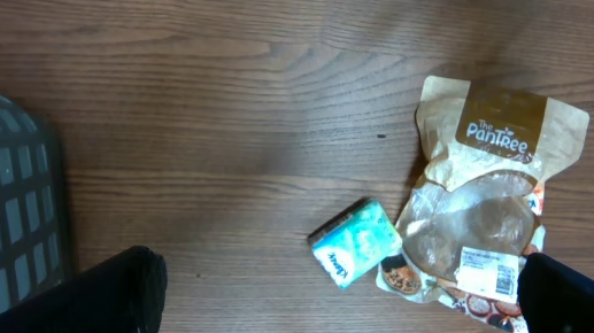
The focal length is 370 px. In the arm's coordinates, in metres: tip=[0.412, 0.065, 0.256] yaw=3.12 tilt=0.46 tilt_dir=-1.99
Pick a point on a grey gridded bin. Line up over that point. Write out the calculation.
Grey gridded bin: pixel (21, 264)
Going straight down, the gripper lands at: (286, 162)
Gap right in the picture ≈ -0.169 m
Gap up in the picture ≈ -0.053 m
Picture right, in the arm's axes = (cos(yaw), sin(yaw)) = (cos(3.12), sin(3.12)) = (-1.000, 0.022)
Picture up, in the arm's axes = (-sin(yaw), cos(yaw)) = (-0.022, -1.000)
Move = gap right × picture right + gap up × picture up = -0.169 × (-1.000, 0.022) + (-0.053) × (-0.022, -1.000) = (0.170, 0.049) m
New position = tip + move = (0.412, 0.065) + (0.170, 0.049) = (0.582, 0.114) m
Length of the move = √(0.170² + 0.049²) = 0.177 m
Lined up to begin with (within 0.02 m)? 0.177 ≥ 0.02, so no
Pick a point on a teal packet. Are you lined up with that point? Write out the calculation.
Teal packet: pixel (357, 238)
Going straight down, the gripper lands at: (286, 162)
Gap right in the picture ≈ 0.064 m
Gap up in the picture ≈ -0.067 m
Picture right, in the arm's axes = (cos(yaw), sin(yaw)) = (cos(3.12), sin(3.12)) = (-1.000, 0.022)
Picture up, in the arm's axes = (-sin(yaw), cos(yaw)) = (-0.022, -1.000)
Move = gap right × picture right + gap up × picture up = 0.064 × (-1.000, 0.022) + (-0.067) × (-0.022, -1.000) = (-0.063, 0.068) m
New position = tip + move = (0.412, 0.065) + (-0.063, 0.068) = (0.349, 0.133) m
Length of the move = √((-0.063)² + 0.068²) = 0.093 m
Lined up (within 0.02 m)? 0.093 ≥ 0.02, so no
